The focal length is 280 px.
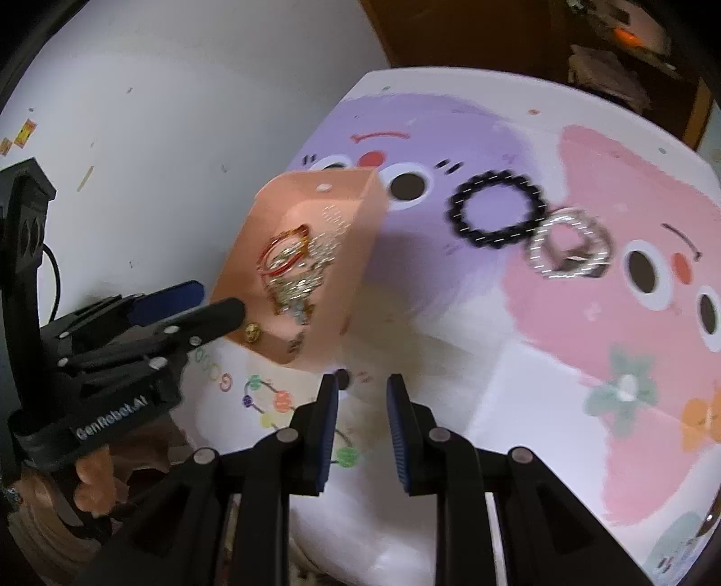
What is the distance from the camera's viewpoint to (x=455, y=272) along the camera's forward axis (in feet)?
0.680

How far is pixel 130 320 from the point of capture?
0.125 m

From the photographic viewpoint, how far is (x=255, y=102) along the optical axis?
624 mm

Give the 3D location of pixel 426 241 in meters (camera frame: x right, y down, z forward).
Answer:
(0.055, -0.058, 0.224)

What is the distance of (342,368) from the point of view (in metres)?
0.216

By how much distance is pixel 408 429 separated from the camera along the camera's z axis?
8.3 centimetres

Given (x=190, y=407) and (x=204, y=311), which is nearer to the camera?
(x=204, y=311)

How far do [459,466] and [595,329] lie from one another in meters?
0.175

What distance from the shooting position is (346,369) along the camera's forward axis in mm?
215

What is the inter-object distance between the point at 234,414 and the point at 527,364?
0.865ft

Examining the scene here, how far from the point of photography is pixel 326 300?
195 mm

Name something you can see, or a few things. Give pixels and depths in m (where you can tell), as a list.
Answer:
- pink tray (361, 212): 0.206 m
- black bead bracelet (496, 210)
- pearl bracelet (570, 248)

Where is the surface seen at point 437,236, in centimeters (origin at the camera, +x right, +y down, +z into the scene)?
(6.4, -6.2, 22.2)

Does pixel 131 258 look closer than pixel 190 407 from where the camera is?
No

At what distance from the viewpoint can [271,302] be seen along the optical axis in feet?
0.863

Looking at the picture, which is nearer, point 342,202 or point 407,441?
point 407,441

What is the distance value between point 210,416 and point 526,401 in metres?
0.300

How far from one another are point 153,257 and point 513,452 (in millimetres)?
799
